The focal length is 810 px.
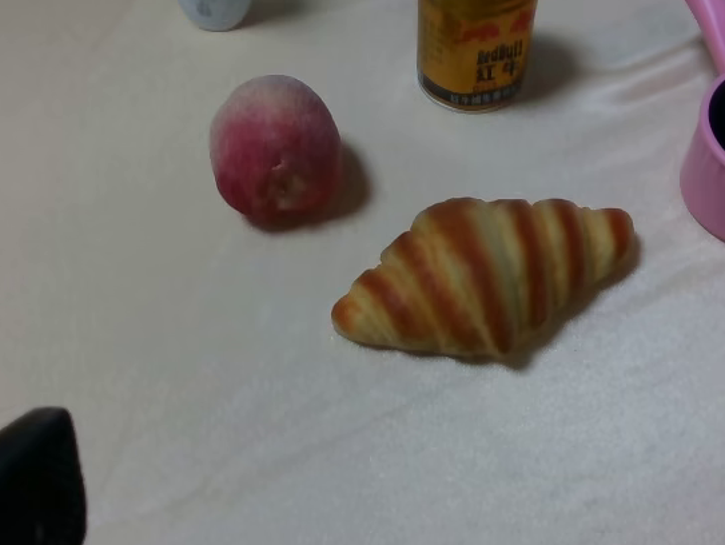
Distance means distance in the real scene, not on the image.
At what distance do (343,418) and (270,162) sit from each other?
5.03 inches

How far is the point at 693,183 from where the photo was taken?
16.49 inches

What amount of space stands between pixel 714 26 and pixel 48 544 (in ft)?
1.39

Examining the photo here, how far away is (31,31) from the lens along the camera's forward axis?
0.53 metres

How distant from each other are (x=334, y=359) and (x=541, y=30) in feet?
0.84

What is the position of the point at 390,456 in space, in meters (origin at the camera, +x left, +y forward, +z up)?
(-0.013, 0.370, -0.083)

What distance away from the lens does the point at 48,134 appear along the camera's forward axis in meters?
0.48

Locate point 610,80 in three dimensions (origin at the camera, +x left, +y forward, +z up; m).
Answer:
(-0.147, 0.480, 0.114)

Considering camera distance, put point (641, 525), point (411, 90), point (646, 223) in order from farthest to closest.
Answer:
1. point (411, 90)
2. point (646, 223)
3. point (641, 525)

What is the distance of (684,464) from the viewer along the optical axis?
362 mm

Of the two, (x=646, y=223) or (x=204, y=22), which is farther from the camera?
(x=204, y=22)

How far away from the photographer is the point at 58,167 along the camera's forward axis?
1.532 ft

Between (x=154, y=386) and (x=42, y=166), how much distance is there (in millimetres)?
161

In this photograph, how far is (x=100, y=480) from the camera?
1.218 feet

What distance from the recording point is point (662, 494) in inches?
13.98

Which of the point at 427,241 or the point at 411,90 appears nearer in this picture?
the point at 427,241

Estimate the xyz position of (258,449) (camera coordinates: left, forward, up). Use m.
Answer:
(0.048, 0.375, -0.081)

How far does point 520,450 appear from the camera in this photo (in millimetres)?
368

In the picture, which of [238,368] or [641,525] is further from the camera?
[238,368]

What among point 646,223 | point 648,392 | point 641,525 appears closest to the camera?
point 641,525

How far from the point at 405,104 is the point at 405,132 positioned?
0.02 m

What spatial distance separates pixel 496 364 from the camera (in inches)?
15.36

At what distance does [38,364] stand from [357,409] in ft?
0.52
